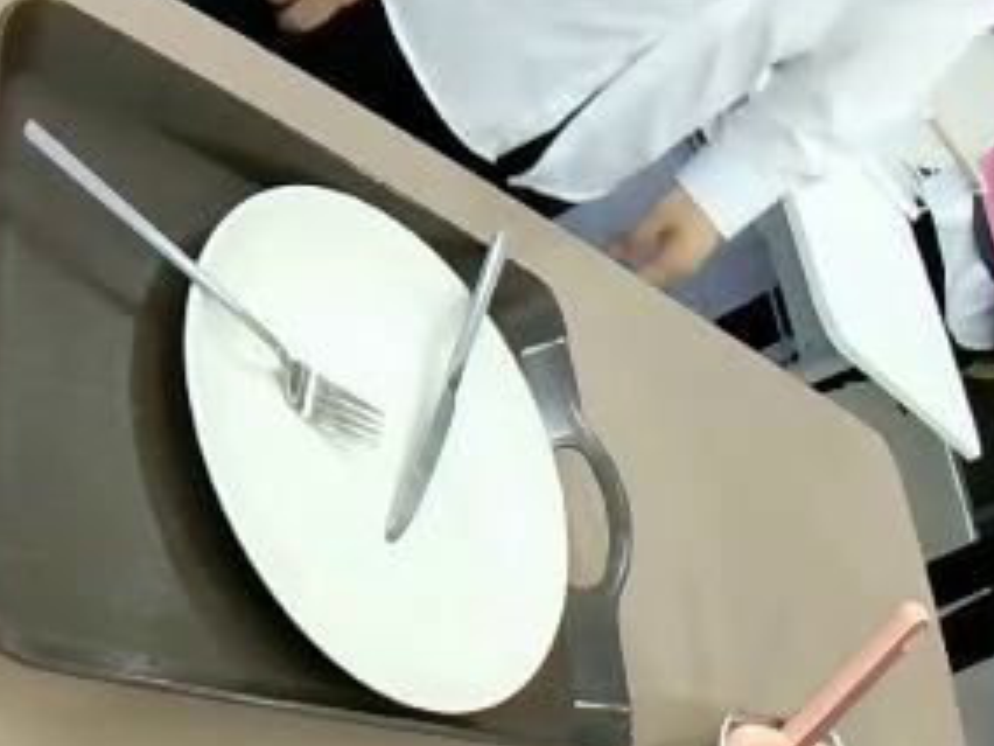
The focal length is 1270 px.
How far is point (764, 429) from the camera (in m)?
1.00
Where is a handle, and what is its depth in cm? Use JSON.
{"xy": [64, 162], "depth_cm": 49.1}
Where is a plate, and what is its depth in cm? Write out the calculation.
Position in the image: (439, 618)
Edges: (253, 202), (502, 700)
Span in the image = sqrt((502 - 253)**2 + (700 - 202)**2) = 557 px
Real span ~ 25.1 cm
Depth = focal length * real span / span in the image = 1270 * 25.1 / 557 = 57.2 cm
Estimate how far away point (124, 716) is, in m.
0.44
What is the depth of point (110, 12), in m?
0.57
